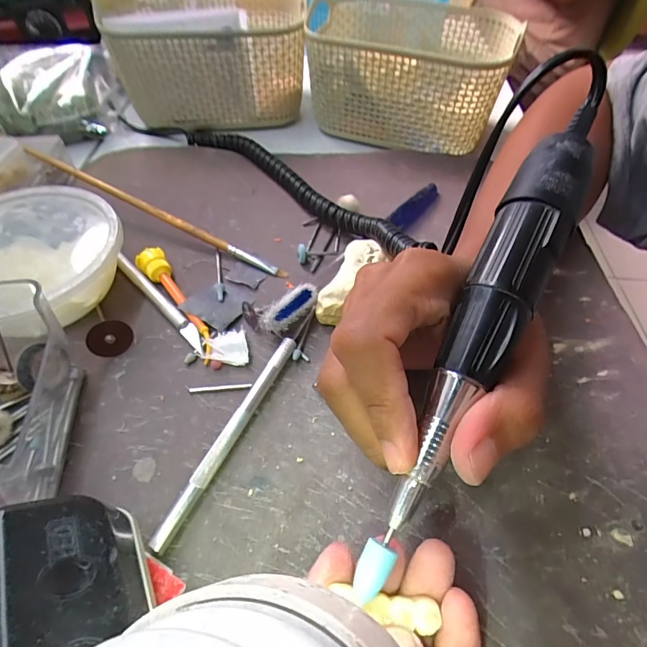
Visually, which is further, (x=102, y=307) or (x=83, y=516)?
(x=102, y=307)

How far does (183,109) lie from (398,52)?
7.45 inches

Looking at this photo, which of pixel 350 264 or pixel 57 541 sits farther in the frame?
pixel 350 264

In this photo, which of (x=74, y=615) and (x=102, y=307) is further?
(x=102, y=307)

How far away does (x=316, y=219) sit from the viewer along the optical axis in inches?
12.19

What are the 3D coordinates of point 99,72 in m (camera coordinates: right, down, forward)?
(-0.208, -0.233, 0.391)

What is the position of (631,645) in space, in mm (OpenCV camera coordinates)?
(118, 123, 160)

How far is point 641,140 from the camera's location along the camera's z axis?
0.897 ft

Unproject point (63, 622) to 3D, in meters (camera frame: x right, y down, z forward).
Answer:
(-0.070, 0.081, 0.115)

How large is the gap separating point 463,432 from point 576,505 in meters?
0.105

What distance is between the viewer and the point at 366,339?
0.130 meters

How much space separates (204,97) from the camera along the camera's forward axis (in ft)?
1.187

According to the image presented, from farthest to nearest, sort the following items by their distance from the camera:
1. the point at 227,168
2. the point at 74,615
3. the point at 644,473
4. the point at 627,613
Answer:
the point at 227,168, the point at 644,473, the point at 627,613, the point at 74,615

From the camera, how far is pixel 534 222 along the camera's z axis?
0.491 feet

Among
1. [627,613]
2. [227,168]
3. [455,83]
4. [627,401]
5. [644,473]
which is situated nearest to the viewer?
[627,613]

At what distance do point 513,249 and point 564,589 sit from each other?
0.459 ft

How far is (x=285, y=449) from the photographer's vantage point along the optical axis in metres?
0.206

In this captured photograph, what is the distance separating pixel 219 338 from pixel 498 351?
154 mm

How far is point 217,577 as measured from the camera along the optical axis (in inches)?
6.85

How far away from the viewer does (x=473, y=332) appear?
0.141 meters

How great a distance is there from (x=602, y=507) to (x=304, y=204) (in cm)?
25.8

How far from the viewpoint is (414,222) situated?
1.018ft

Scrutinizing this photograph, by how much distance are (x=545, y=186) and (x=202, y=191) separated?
255 mm
